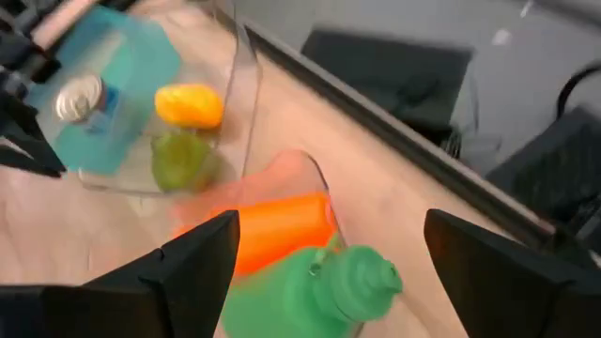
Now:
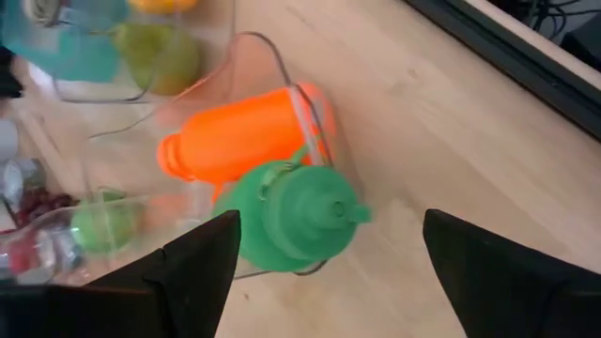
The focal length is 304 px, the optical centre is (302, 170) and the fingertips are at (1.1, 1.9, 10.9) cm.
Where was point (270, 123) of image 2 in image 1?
[302, 218]
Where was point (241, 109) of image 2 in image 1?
[269, 207]
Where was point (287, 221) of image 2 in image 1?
[353, 284]
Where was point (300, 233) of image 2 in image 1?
[364, 293]
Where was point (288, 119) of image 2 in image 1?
[318, 216]
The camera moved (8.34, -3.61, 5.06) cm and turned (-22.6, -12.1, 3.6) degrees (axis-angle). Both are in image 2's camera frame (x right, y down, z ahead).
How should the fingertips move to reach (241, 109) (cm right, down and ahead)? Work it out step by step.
In image 1: (269, 207)
Lens distortion: small
Without the rotation = (269, 207) rotated by (22.6, 12.1, -3.6) degrees = (333, 84)
Shift in x = 333 − 241 = 92 px
Pixels from centre = 333 − 302 = 31 px
Depth = (focal length × move right − pixels from centre × move ahead) ÷ shift = (304 × 8.34 − 31 × 5.06) ÷ 92 = (2535.36 − 156.86) ÷ 92 = 2378.5 ÷ 92 = 25.9 cm
Right of the camera = (x − centre x) × depth ÷ focal length = (241 − 302) × 25.9 ÷ 304 = -5.2 cm
Down from the camera = (y − centre y) × depth ÷ focal length = (109 − 170) × 25.9 ÷ 304 = -5.2 cm
Offset = (right, down, depth) − fingertips = (-5.2, -5.2, 25.9) − (1.1, 1.9, 10.9) = (-6.3, -7.1, 15.0) cm
Between the fingers? no
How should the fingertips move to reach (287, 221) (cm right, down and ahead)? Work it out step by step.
In image 1: (353, 284)
Lens distortion: small
Without the rotation = (353, 284) rotated by (22.6, 12.1, -3.6) degrees = (421, 156)
Shift in x = 421 − 287 = 134 px
Pixels from centre = 421 − 302 = 119 px
Depth = (focal length × move right − pixels from centre × move ahead) ÷ shift = (304 × 8.34 − 119 × 5.06) ÷ 134 = (2535.36 − 602.14) ÷ 134 = 1933.22 ÷ 134 = 14.4 cm
Right of the camera = (x − centre x) × depth ÷ focal length = (287 − 302) × 14.4 ÷ 304 = -0.7 cm
Down from the camera = (y − centre y) × depth ÷ focal length = (221 − 170) × 14.4 ÷ 304 = 2.4 cm
Offset = (right, down, depth) − fingertips = (-0.7, 2.4, 14.4) − (1.1, 1.9, 10.9) = (-1.8, 0.5, 3.5) cm
Between the fingers? no
